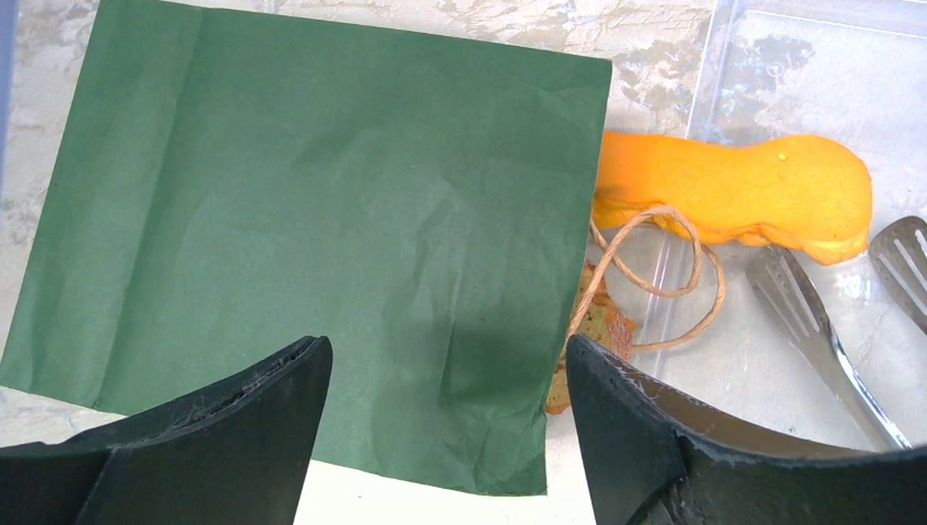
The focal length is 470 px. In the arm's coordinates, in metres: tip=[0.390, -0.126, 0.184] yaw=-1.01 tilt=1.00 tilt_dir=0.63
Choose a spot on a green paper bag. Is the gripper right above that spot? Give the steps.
Green paper bag: at (323, 177)
Going straight down, the gripper lands at: (466, 343)
Gap right in the image ≈ -0.068 m
Gap up in the image ≈ 0.077 m
Image right, in the arm's axes = (cos(yaw), sin(yaw)) = (cos(-1.01), sin(-1.01)) = (0.532, -0.847)
Image up, in the arm's axes = (-sin(yaw), cos(yaw)) = (0.847, 0.532)
Move = gap right * image right + gap up * image up = -0.068 * (0.532, -0.847) + 0.077 * (0.847, 0.532) = (0.029, 0.099) m
New position = tip + move = (0.390, -0.126) + (0.029, 0.099) = (0.419, -0.027) m
Distance to move = sqrt(0.029^2 + 0.099^2) = 0.103 m
Lined up (within 0.02 m)? 0.103 >= 0.02, so no
